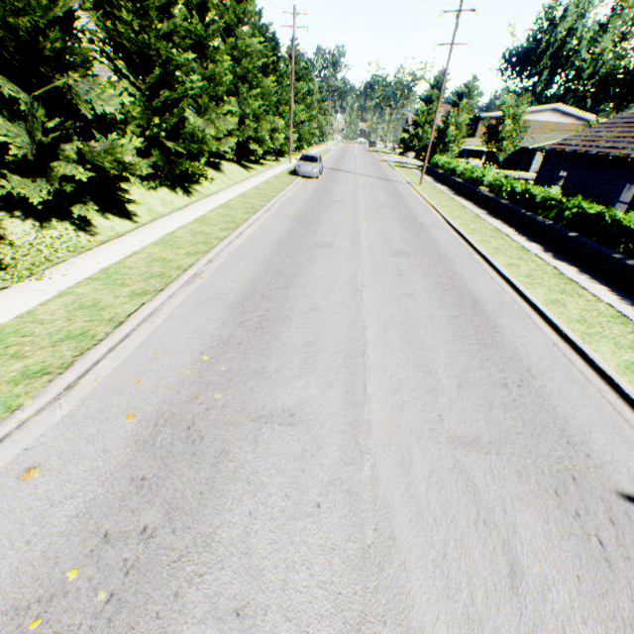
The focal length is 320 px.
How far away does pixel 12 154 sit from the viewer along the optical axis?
7.54 m

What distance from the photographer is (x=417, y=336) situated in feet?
21.4

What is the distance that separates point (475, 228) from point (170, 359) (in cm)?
1429

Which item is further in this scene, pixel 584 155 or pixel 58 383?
pixel 584 155

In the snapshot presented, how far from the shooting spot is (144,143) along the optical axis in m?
12.7

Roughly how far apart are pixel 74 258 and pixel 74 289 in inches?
81.3

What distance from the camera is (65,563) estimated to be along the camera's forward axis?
2824 millimetres

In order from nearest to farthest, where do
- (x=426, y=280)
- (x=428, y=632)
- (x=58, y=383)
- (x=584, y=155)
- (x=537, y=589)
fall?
(x=428, y=632)
(x=537, y=589)
(x=58, y=383)
(x=426, y=280)
(x=584, y=155)

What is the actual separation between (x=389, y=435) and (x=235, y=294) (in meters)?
4.81

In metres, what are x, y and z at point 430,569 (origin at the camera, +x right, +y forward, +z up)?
(1.07, 3.00, -2.39)

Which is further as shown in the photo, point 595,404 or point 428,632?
point 595,404

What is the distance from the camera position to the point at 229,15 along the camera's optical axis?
63.0 feet

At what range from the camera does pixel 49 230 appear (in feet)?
28.9

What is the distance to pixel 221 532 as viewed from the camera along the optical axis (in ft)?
10.3

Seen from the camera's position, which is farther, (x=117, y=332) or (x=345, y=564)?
(x=117, y=332)

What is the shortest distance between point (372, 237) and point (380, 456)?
32.3 ft

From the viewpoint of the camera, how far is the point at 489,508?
3.55 metres

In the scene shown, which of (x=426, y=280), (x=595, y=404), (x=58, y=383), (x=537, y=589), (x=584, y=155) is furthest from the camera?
(x=584, y=155)

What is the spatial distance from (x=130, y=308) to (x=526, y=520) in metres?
7.15

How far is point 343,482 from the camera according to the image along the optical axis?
368cm

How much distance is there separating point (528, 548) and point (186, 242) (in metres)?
10.4

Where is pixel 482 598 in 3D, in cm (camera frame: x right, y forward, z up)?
(149, 284, -252)

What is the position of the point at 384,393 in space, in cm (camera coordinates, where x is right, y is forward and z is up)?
(107, 500, -121)
